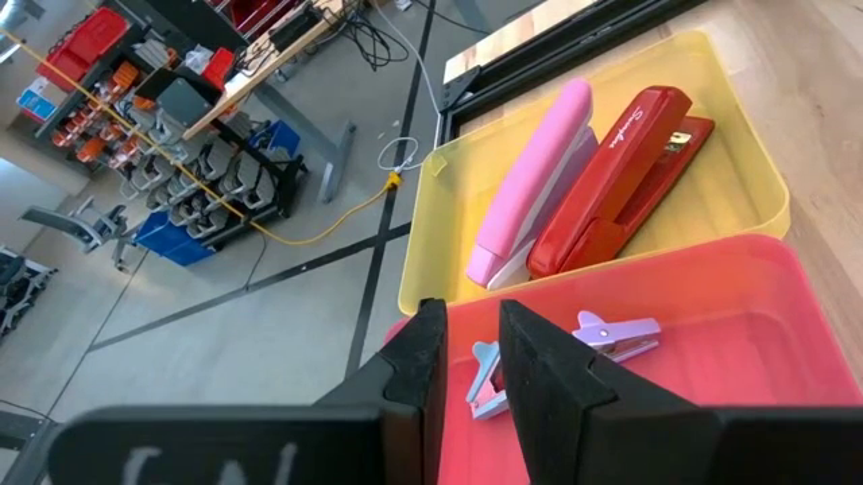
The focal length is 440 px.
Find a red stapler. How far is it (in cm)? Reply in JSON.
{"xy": [654, 139], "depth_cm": 30.1}
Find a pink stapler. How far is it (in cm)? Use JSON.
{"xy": [553, 160], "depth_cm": 33.1}
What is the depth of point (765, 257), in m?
0.219
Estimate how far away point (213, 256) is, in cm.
324.8
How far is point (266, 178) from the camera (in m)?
2.857
